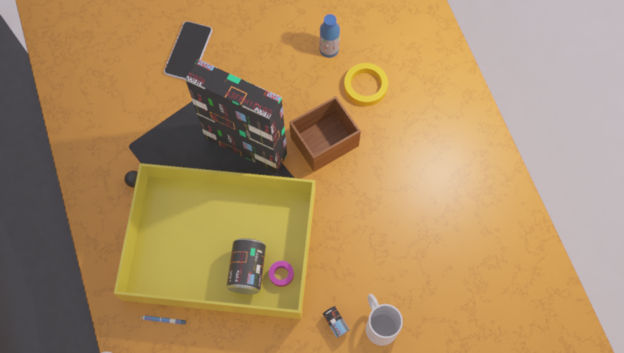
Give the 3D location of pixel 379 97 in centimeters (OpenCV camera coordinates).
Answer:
(16.3, -19.1, 183.7)

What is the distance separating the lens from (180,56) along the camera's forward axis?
1.90 m

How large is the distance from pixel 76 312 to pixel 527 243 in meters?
1.25

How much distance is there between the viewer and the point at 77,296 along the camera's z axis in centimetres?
221.2

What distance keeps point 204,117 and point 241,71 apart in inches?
9.69

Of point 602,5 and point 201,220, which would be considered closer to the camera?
point 201,220

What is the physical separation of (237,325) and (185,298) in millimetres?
136

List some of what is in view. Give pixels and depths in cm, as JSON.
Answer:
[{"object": "phone", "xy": [188, 49], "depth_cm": 190.5}, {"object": "battery", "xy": [335, 321], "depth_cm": 163.9}]

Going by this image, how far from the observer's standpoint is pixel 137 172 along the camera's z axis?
1.76 meters

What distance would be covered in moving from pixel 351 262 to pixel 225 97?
480mm

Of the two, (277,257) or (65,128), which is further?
(65,128)

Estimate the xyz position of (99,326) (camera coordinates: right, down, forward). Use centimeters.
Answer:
(-46.6, 32.9, 167.2)

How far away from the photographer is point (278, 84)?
1878mm

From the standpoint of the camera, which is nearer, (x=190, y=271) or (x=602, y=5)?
(x=190, y=271)

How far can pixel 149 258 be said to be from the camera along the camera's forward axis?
172.2cm

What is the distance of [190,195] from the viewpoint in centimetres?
177.4

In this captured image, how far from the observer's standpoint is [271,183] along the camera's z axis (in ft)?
5.72

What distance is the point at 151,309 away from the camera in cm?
168.4
